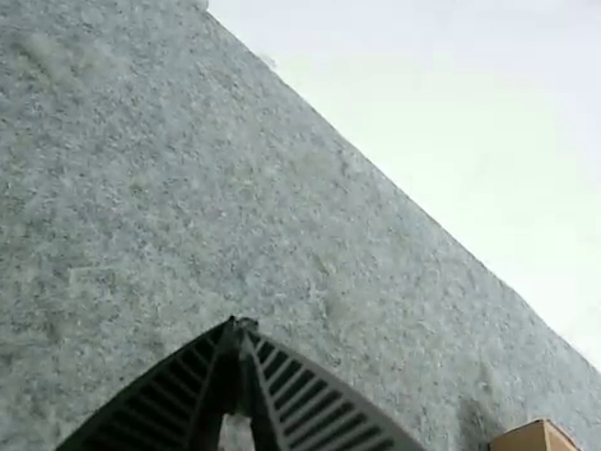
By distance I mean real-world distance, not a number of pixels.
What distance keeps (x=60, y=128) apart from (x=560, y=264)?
1.564 feet

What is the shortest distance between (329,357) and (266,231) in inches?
3.17

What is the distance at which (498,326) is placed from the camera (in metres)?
0.51

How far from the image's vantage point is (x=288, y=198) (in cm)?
37.2

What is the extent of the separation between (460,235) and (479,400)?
0.18 meters

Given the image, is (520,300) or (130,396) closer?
(130,396)

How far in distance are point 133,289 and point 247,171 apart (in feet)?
0.45

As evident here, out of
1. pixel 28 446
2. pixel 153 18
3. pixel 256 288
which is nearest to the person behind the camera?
pixel 28 446

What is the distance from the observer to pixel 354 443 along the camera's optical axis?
0.296ft

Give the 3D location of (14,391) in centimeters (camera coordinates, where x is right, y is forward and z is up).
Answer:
(-9.4, 18.1, -5.4)

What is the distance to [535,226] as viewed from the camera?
0.54 metres

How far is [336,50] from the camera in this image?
447 millimetres

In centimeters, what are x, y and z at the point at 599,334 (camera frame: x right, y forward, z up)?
(31.4, 62.1, -11.5)

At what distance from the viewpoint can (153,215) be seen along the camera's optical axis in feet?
0.90

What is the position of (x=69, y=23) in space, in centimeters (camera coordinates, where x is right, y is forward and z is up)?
(-12.4, 30.8, 10.8)

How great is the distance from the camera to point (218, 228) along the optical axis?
0.30 meters

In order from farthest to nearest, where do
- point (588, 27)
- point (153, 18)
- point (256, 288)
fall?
point (588, 27)
point (153, 18)
point (256, 288)

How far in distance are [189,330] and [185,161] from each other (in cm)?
10.7

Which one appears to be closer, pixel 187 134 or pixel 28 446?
pixel 28 446

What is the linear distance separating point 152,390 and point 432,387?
0.983 feet

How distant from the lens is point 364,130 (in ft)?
1.60

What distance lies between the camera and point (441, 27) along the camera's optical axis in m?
0.43

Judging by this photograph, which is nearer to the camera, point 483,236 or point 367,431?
point 367,431
